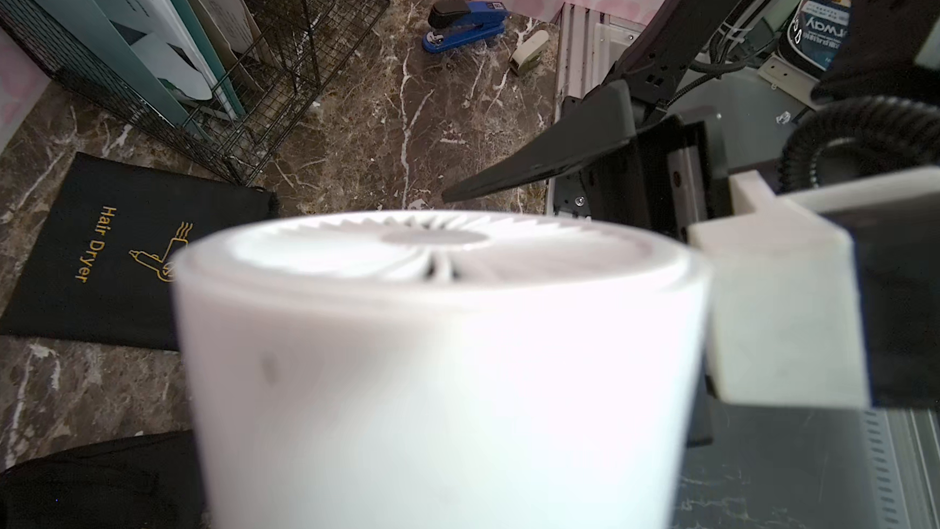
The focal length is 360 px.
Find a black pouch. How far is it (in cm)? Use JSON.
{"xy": [93, 290], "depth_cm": 41.1}
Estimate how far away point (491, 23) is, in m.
0.61
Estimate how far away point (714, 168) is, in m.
0.13
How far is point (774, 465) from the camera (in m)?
0.46
